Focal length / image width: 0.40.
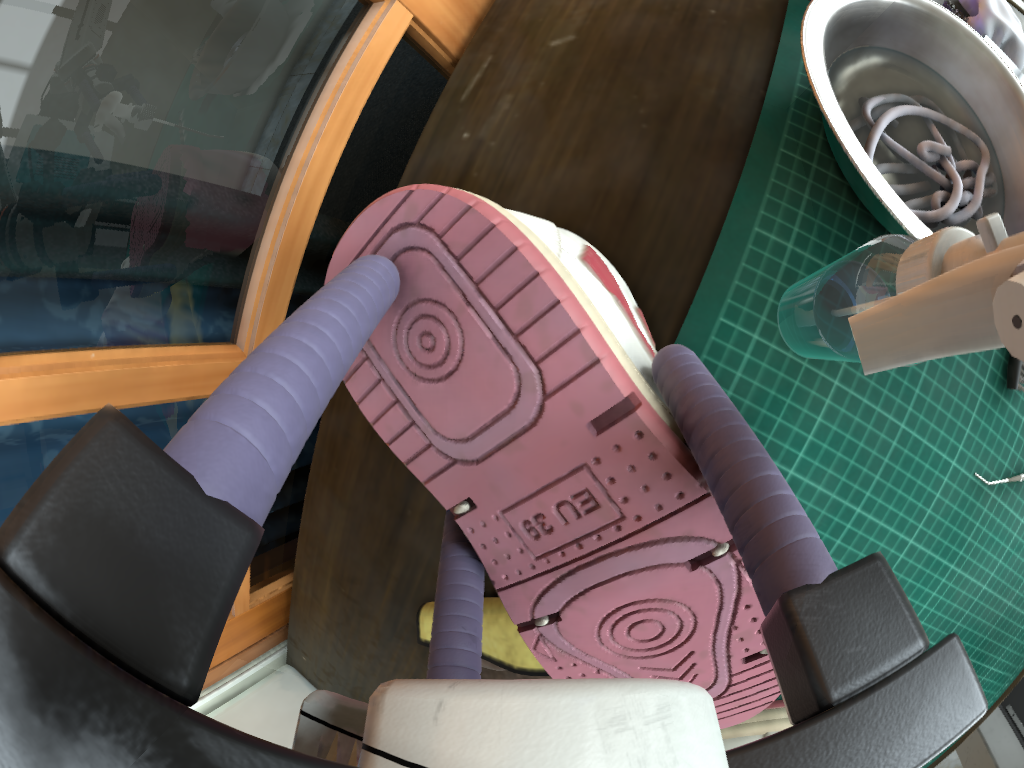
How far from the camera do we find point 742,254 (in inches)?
6.62

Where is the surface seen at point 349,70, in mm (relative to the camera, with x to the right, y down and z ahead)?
(-93, -179, 170)

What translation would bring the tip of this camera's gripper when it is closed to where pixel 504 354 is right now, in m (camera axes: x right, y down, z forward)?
(0.000, -0.010, -0.031)

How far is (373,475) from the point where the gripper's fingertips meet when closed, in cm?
17.0

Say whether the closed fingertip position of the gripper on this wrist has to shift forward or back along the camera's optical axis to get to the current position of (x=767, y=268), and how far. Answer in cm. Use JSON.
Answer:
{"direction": "forward", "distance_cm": 2.3}

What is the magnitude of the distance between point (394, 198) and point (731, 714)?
0.783 feet

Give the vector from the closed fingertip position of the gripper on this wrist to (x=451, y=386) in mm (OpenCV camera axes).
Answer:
(-16, -1, -22)

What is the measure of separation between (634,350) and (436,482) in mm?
81

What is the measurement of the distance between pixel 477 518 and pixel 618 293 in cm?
9.9

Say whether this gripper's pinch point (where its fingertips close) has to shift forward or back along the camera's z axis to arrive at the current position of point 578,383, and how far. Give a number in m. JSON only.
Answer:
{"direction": "back", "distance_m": 0.037}

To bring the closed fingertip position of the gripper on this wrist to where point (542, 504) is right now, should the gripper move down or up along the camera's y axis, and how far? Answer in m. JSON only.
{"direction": "down", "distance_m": 0.034}

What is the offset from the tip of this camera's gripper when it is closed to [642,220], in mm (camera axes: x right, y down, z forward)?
(68, -85, 47)

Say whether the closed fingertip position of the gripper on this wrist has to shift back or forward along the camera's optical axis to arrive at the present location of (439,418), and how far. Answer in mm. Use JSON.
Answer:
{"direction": "back", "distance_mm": 18}

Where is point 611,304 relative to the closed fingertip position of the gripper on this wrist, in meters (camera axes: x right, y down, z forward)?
(0.038, -0.030, 0.001)

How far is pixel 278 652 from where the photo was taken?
0.346m

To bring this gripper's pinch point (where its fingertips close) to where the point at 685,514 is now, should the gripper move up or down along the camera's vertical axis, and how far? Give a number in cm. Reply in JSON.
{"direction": "down", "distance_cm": 3.4}

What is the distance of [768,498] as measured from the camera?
0.226 ft

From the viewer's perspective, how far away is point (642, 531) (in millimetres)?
107

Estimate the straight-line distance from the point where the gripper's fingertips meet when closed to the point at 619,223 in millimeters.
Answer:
114

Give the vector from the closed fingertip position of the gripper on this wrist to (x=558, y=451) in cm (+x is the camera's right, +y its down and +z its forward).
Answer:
(1.5, 1.7, -3.0)
